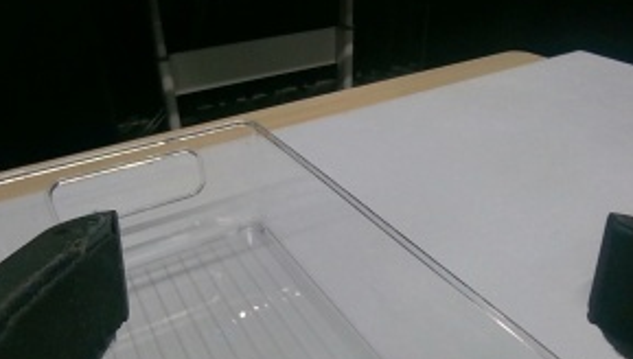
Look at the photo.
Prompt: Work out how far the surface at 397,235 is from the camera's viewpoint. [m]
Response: Roughly 0.322 metres.

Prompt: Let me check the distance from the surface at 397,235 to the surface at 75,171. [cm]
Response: My estimate is 20.3 centimetres.

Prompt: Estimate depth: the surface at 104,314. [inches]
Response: Approximately 3.0 inches.

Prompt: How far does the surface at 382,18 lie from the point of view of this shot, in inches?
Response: Approximately 78.5 inches.

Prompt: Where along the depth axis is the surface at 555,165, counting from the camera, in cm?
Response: It's roughly 40.8 centimetres from the lens.

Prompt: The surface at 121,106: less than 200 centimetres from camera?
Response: yep

